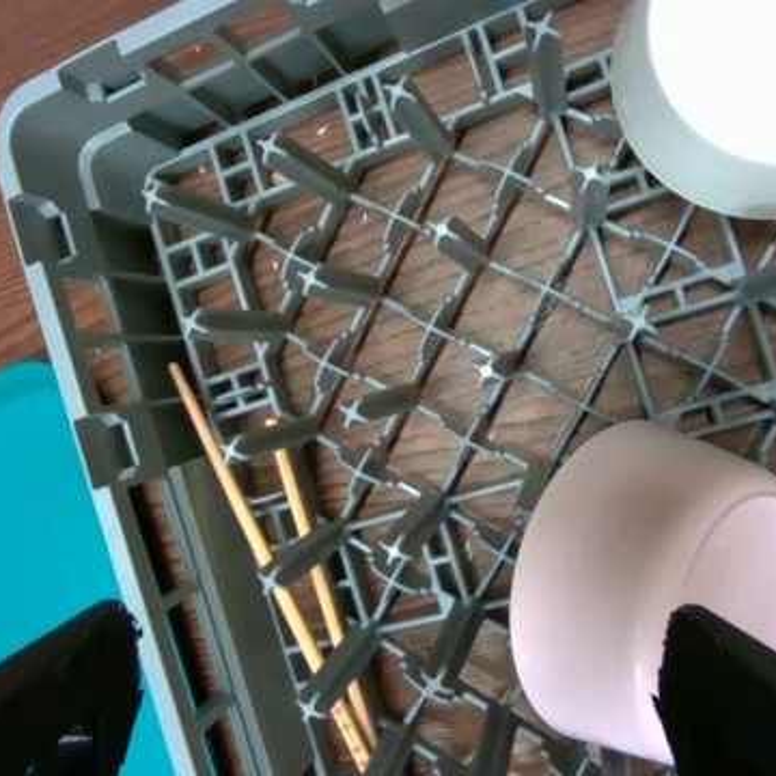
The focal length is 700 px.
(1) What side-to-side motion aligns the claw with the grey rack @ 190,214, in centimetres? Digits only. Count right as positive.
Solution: -8.9
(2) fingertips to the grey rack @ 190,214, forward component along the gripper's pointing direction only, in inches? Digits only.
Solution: 8.9
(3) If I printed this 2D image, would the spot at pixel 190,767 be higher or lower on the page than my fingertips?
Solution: lower
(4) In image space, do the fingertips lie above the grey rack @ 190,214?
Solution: no
